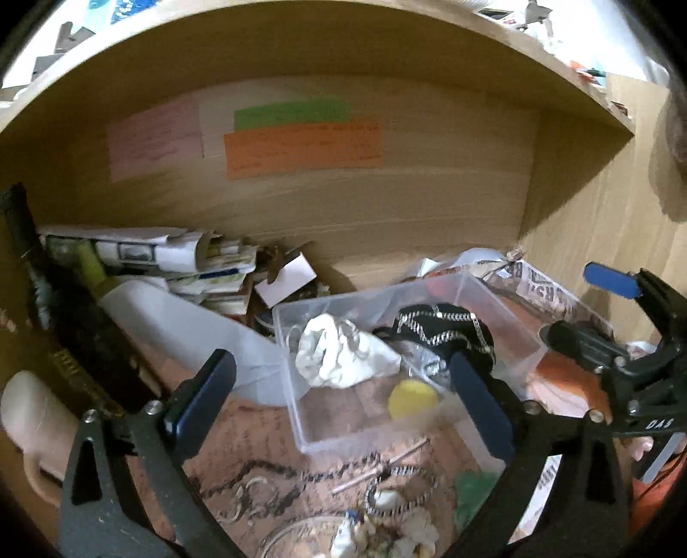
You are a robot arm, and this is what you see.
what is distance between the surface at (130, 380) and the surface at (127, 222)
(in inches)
Somewhere around 9.2in.

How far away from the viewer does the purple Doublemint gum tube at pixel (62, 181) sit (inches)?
I can't answer that: there isn't a purple Doublemint gum tube in the photo.

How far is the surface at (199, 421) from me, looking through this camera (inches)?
Roughly 2.7in.

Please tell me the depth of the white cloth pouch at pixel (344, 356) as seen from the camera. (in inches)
Roughly 9.5in from the viewpoint.

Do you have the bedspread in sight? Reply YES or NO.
NO

